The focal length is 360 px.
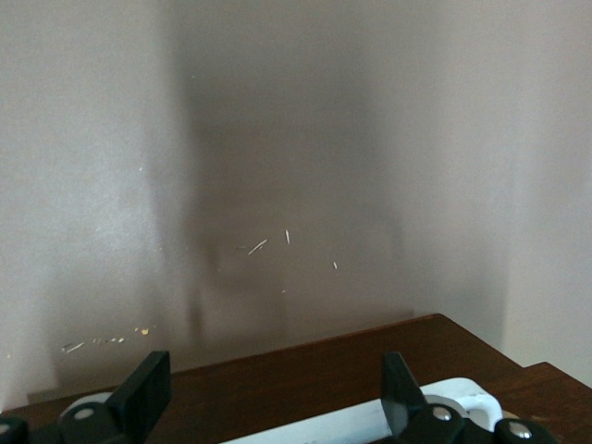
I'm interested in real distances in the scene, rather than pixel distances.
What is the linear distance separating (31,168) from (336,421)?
9.18 inches

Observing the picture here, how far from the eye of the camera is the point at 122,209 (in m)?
0.239

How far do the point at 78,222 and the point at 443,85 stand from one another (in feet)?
0.947

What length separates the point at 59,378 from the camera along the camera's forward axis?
248 millimetres

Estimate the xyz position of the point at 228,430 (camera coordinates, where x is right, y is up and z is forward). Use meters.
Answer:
(-0.040, -0.116, 0.202)

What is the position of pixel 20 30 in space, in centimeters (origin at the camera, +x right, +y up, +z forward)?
(-16.0, 11.2, 20.5)

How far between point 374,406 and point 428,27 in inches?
10.64

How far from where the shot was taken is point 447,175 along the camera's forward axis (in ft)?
1.000

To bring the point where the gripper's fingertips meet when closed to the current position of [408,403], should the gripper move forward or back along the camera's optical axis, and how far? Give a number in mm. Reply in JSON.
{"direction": "back", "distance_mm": 52}

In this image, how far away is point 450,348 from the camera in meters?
0.273

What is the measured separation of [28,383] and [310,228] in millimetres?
224

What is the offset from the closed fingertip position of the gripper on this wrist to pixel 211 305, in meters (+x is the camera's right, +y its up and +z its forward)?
(-0.056, 0.002, 0.105)

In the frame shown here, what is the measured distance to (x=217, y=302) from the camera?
270 mm

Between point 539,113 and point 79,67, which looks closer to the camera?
point 79,67

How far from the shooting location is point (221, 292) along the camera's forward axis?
27.0 centimetres

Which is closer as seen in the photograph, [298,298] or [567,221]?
[298,298]

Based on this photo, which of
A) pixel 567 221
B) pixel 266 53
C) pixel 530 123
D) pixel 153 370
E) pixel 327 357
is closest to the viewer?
pixel 153 370

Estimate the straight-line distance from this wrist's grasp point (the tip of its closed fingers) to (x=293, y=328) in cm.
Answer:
13.0

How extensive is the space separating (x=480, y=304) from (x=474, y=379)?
5.03 inches

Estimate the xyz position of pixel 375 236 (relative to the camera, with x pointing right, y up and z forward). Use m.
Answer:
(0.063, -0.009, 0.297)

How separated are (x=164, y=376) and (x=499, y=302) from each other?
327mm

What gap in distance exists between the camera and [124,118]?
22.9cm

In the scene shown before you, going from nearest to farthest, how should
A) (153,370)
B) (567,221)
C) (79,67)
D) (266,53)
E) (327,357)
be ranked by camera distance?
(153,370), (79,67), (266,53), (327,357), (567,221)

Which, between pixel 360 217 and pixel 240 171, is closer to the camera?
pixel 240 171

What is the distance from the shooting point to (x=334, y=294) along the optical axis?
297 millimetres

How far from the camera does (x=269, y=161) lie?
0.855 ft

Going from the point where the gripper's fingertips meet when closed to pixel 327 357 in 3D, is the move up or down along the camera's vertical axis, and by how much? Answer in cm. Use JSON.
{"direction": "down", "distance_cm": 3.7}
